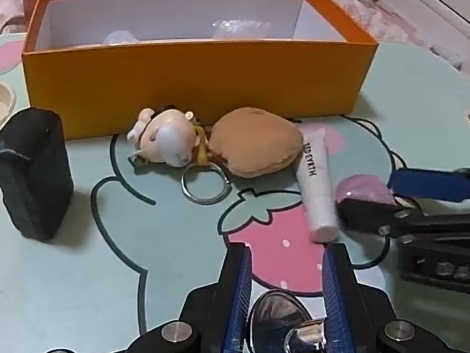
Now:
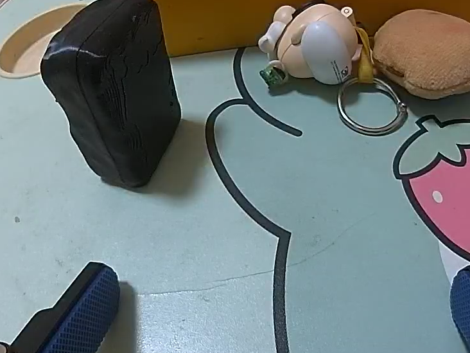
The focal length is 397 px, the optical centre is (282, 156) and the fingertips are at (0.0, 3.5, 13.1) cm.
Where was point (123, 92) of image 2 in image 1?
[41, 179]
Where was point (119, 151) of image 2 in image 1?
[37, 217]
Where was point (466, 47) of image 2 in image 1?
[274, 140]
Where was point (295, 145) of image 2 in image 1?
[151, 211]
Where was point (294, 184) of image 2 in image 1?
[149, 238]
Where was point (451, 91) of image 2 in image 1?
[260, 173]
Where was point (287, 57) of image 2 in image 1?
[146, 148]
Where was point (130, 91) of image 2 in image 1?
[44, 177]
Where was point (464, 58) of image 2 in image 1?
[271, 148]
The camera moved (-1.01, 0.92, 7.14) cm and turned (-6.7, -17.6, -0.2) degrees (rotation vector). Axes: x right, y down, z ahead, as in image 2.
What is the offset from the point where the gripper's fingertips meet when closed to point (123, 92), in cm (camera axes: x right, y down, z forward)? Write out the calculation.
In image 1: (41, 179)
Lens distortion: too large to triangulate
Estimated depth ≈ 10.8 cm
Right of the camera ≈ -4.6 cm
Down from the camera ≈ -1.8 cm
Offset = (right, down, depth) − fingertips = (-4.6, -1.8, 10.8) − (0.0, 3.5, 13.1) = (-4.6, -5.3, -2.3) cm
If I closed now, would that point be between the fingertips? no
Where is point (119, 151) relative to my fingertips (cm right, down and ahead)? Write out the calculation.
In image 1: (37, 217)
Lens distortion: too large to triangulate
Estimated depth ≈ 11.9 cm
Right of the camera ≈ -5.2 cm
Down from the camera ≈ -0.1 cm
Offset = (right, down, depth) − fingertips = (-5.2, -0.1, 11.9) − (0.0, 3.5, 13.1) = (-5.2, -3.6, -1.2) cm
If I closed now, would that point be between the fingertips? no
